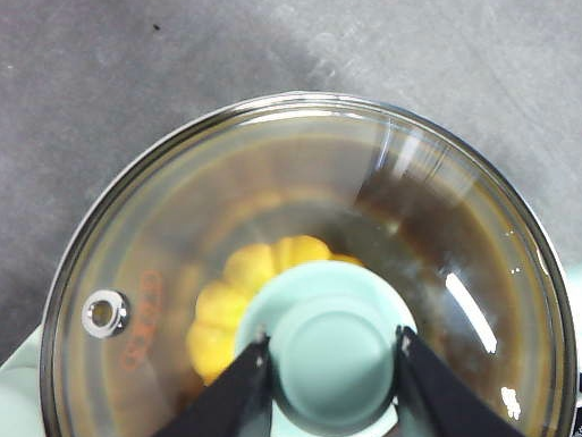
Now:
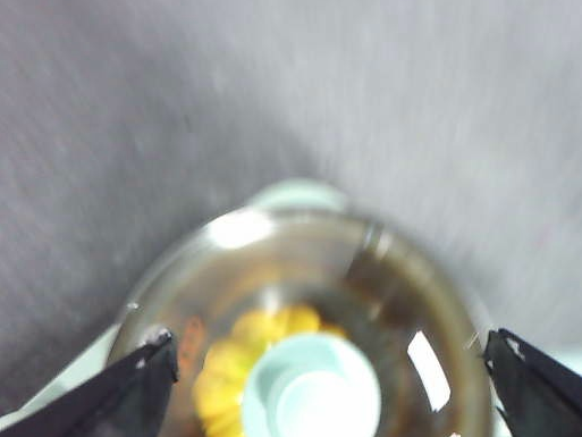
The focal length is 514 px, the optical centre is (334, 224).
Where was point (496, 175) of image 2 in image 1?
[534, 56]
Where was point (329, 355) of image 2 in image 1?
[345, 286]
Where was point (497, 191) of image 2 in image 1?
[536, 76]
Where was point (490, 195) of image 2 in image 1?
[528, 82]
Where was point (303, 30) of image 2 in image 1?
out of view
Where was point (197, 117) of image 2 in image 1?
[166, 14]
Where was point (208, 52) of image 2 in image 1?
out of view
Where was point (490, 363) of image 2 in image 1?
on the gripper
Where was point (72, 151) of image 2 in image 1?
[21, 69]
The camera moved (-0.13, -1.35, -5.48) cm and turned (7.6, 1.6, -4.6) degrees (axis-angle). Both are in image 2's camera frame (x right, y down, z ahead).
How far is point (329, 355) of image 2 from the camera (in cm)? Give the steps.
Match in image 1: (345, 286)
Lens distortion: small
Without the rotation = (345, 286) rotated by (-7.6, -1.6, 4.6) degrees = (323, 357)
Parallax in x = 323 - 329 = -6 px, too small to triangulate
Depth ≈ 18.2 cm
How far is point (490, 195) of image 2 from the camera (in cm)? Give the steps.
Match in image 1: (528, 82)
Lens distortion: small
Without the rotation = (528, 82) rotated by (-7.6, -1.6, 4.6) degrees = (515, 169)
Parallax in y = 169 - 195 = -26 px
Pixels from centre = 169 - 224 = -55 px
Depth = (focal length * move down - pixels from centre * move ahead) / parallax = (514 * (-1.35) - (-55) * (-5.48)) / (-26) = (-693.9 - 301.4) / (-26) = -995.3 / (-26) = 38.3 cm
